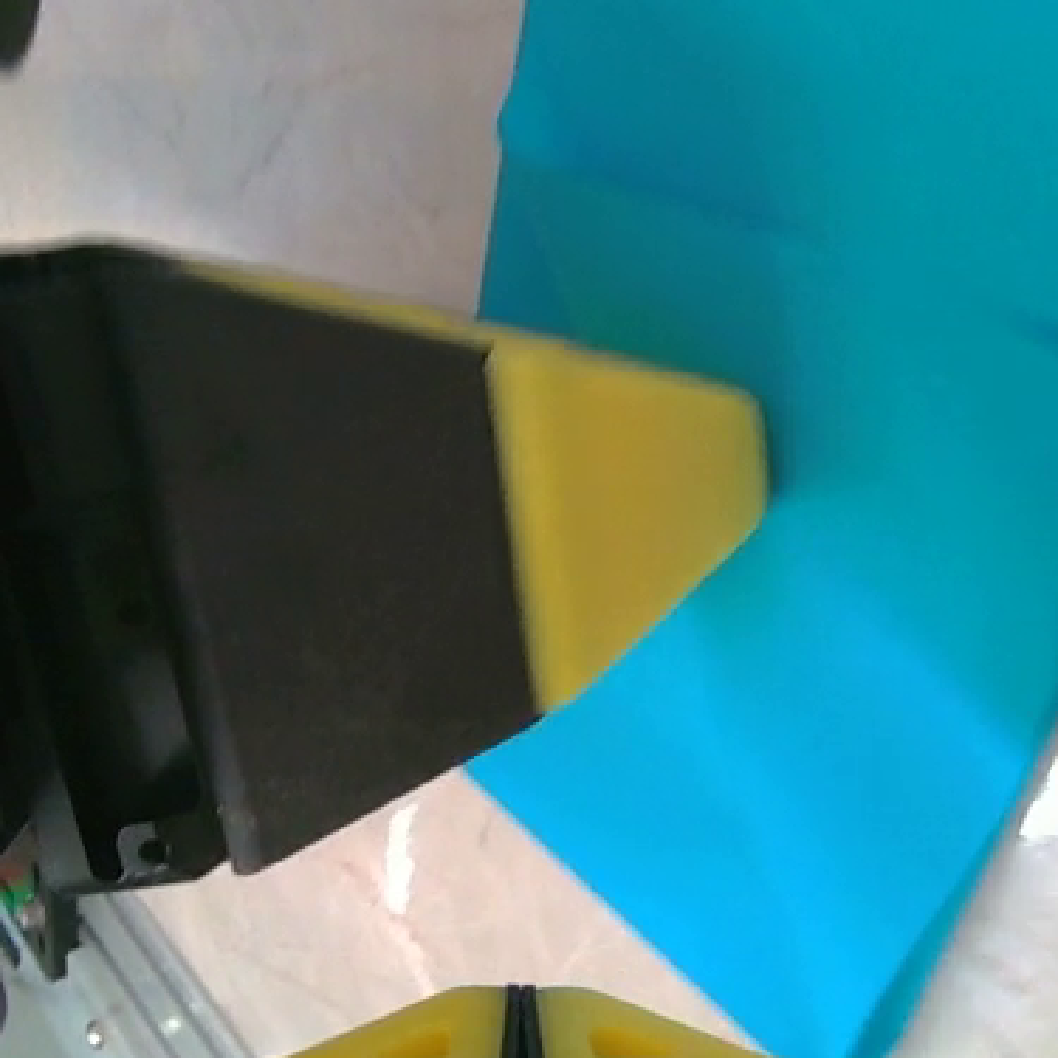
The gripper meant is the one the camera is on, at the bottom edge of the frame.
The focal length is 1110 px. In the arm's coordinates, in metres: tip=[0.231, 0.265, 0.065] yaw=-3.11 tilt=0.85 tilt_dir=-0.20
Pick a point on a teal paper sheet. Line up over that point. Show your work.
Teal paper sheet: pixel (980, 204)
Spot straight below the gripper: (881, 830)
Gap right in the image ≈ 0.006 m
Gap up in the image ≈ 0.068 m
Image right, in the arm's axes = (cos(yaw), sin(yaw)) = (cos(-3.11), sin(-3.11)) = (-1.000, -0.032)
Image up, in the arm's axes = (-sin(yaw), cos(yaw)) = (0.032, -1.000)
Move = gap right × image right + gap up × image up = 0.006 × (-1.000, -0.032) + 0.068 × (0.032, -1.000) = (-0.004, -0.068) m
Target = tip + move = (0.231, 0.265) + (-0.004, -0.068) = (0.227, 0.197) m
Distance to move = √((-0.004)² + (-0.068)²) = 0.068 m
Lined up to begin with (within 0.02 m)? 0.068 ≥ 0.02, so no
